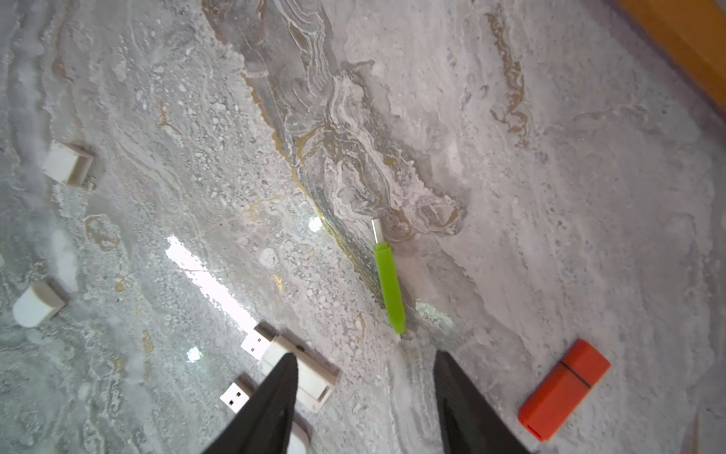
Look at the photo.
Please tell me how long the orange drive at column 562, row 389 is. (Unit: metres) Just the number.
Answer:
0.055
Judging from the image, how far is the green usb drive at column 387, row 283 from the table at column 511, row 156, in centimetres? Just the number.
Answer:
9.5
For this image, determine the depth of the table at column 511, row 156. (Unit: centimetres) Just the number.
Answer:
14.1
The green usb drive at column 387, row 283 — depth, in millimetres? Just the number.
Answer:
124
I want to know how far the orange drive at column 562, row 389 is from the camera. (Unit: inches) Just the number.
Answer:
5.4
